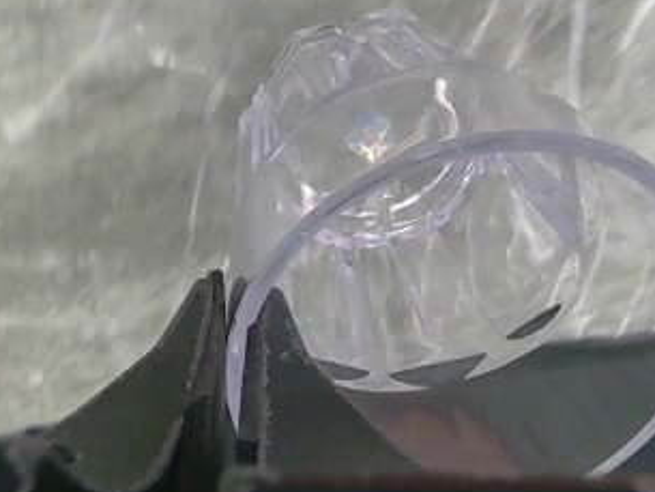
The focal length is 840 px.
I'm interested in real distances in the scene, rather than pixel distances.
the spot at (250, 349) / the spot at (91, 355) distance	148 mm.
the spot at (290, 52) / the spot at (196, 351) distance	136 mm.
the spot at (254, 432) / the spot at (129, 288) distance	165 mm.
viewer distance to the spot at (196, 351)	108 mm.
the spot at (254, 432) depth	84 mm.
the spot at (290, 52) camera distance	227 mm.
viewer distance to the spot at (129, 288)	241 mm.
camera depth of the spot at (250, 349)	111 mm.
